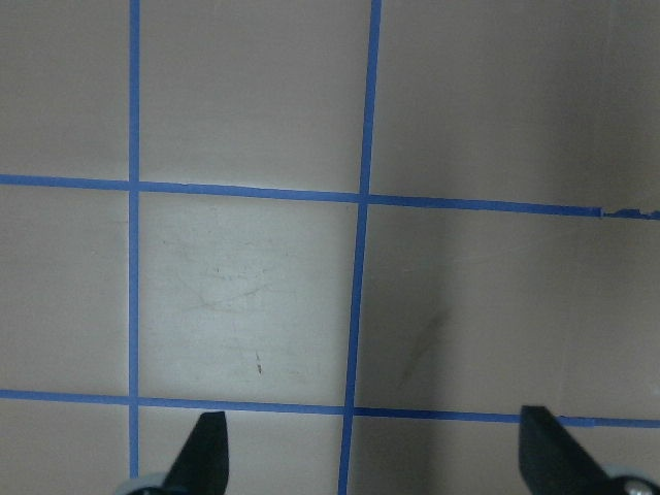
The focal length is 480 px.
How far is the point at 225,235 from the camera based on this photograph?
505mm

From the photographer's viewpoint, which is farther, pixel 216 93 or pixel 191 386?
pixel 191 386

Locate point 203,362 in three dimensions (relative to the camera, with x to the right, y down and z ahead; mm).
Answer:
(-142, 124, 525)

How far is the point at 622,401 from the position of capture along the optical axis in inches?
21.36

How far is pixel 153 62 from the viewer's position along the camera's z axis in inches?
18.81

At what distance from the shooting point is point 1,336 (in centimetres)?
51.6

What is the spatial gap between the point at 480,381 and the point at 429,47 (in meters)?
0.360

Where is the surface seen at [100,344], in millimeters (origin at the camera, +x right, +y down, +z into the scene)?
(-252, 104, 520)

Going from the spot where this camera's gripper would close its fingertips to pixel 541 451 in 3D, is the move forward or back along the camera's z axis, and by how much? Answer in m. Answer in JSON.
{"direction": "back", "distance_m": 0.030}

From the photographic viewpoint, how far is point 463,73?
1.592ft

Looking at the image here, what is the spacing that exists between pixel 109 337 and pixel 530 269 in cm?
46.2

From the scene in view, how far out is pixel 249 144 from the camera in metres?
0.492

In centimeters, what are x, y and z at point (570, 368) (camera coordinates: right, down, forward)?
(26.7, 13.4, 53.5)

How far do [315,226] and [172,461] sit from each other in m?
0.313

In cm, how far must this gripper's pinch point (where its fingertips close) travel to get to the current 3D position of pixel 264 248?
36.2

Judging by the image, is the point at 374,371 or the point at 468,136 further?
the point at 374,371

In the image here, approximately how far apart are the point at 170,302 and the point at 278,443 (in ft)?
0.657

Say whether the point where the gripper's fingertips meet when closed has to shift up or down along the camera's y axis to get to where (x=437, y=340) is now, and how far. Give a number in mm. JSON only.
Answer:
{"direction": "down", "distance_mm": 43}

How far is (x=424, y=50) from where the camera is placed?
0.481 m

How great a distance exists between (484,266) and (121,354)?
0.406 m

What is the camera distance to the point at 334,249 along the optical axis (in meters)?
0.509

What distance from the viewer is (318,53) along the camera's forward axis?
0.480 metres

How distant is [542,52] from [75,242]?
1.708ft

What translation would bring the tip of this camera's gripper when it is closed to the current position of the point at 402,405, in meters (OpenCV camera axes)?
(0.066, 0.118, 0.377)

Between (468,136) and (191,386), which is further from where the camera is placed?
(191,386)
